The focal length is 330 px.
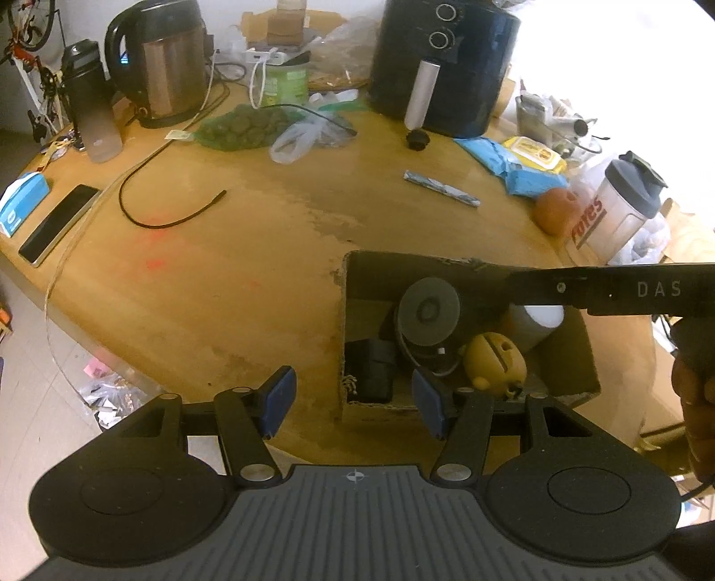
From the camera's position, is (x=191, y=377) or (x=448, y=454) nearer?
(x=448, y=454)

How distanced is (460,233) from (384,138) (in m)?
0.236

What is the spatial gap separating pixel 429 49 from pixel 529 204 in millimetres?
312

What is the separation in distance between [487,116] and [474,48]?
15.3 cm

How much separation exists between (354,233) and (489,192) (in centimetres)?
25.0

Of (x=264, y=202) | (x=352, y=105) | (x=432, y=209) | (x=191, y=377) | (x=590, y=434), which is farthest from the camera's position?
(x=352, y=105)

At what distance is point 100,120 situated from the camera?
1.231 feet

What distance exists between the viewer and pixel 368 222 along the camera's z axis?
15.82 inches

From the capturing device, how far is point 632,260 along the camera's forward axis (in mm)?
370

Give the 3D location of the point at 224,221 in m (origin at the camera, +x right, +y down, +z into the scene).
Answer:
(-0.157, -0.092, 0.374)

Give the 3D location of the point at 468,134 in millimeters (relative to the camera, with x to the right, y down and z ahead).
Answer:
(218, -313, 556)

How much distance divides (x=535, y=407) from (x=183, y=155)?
55.0 centimetres

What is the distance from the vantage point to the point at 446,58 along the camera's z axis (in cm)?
43.5

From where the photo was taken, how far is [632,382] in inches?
12.71

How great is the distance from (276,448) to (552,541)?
248 millimetres

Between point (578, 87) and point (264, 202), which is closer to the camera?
point (264, 202)

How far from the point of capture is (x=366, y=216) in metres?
0.408

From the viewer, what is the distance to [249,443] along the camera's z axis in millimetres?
69

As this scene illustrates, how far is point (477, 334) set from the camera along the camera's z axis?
1.048 ft

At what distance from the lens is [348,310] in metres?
0.322

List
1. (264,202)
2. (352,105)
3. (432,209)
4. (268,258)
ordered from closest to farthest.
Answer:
(268,258) → (264,202) → (432,209) → (352,105)

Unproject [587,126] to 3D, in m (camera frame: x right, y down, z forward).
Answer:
(0.394, -0.290, 0.403)

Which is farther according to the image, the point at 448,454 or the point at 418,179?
the point at 418,179
